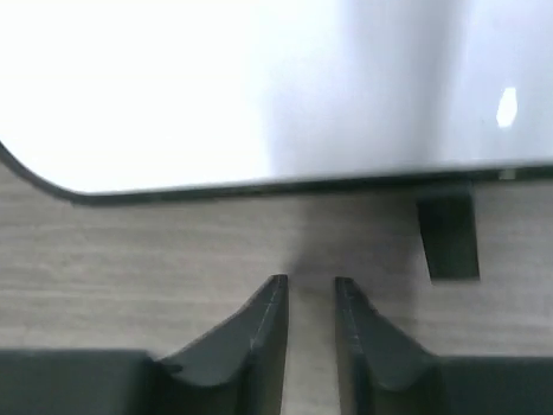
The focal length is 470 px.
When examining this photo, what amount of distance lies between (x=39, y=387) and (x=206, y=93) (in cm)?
9.4

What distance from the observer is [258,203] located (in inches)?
6.22

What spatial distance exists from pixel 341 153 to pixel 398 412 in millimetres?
92

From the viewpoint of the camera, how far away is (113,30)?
11.4cm

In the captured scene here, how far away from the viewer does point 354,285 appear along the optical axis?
137 millimetres

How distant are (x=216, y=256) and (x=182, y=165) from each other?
0.042 m

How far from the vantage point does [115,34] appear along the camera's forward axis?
0.115m

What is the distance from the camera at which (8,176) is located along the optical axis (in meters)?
0.193

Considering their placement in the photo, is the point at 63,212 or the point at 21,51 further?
the point at 63,212

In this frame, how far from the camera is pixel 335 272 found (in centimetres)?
15.0

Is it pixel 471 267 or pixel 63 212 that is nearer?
pixel 471 267

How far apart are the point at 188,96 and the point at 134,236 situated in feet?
0.241

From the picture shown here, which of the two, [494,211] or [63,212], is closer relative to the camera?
[494,211]

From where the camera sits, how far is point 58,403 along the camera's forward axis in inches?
1.32

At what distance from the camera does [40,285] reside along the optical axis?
19.2 cm

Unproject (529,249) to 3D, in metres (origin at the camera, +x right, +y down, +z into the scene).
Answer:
(0.075, 0.012, 0.130)

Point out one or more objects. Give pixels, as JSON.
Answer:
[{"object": "whiteboard", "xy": [233, 56]}]

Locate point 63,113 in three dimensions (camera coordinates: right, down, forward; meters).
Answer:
(-0.058, -0.025, 0.133)
